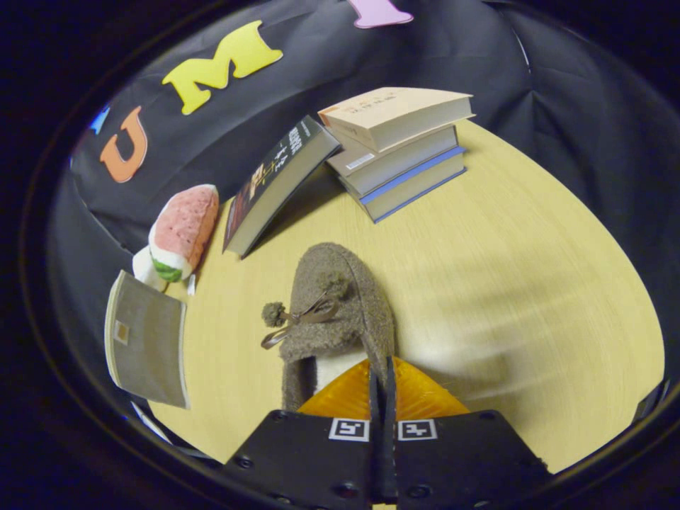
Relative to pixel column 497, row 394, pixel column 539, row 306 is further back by 2.4 cm.
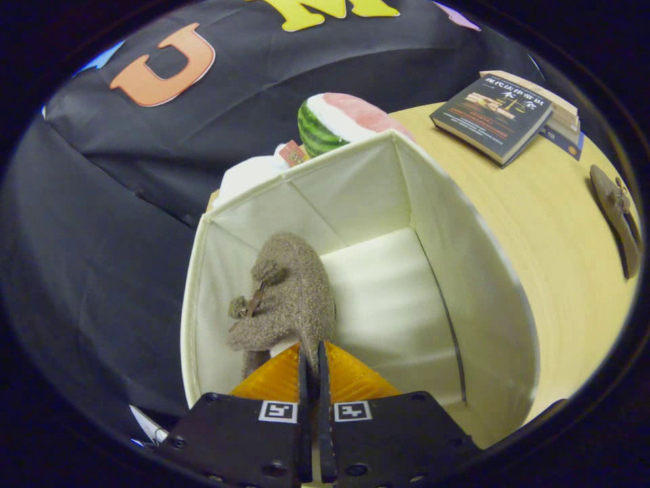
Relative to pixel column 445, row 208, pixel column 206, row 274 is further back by 3.7 cm.
